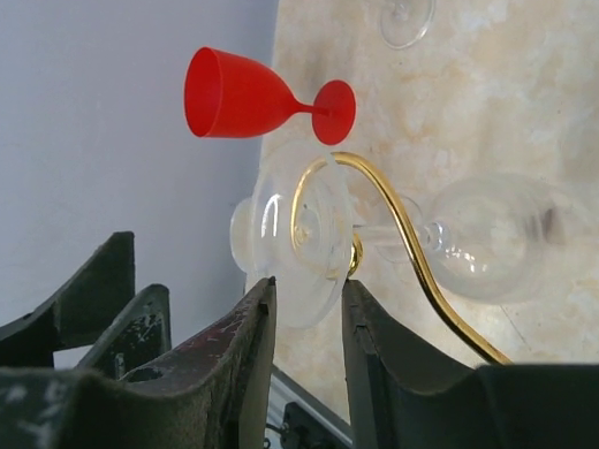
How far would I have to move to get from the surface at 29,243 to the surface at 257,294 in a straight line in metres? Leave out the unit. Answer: 0.531
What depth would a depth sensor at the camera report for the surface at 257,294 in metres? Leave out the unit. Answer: 0.128
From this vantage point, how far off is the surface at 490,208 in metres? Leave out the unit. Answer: 0.377
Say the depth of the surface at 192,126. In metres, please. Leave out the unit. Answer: 0.453
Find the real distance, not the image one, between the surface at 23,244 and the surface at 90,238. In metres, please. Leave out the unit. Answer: 0.075
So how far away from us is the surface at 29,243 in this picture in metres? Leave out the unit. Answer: 0.557
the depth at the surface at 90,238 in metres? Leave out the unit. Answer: 0.599
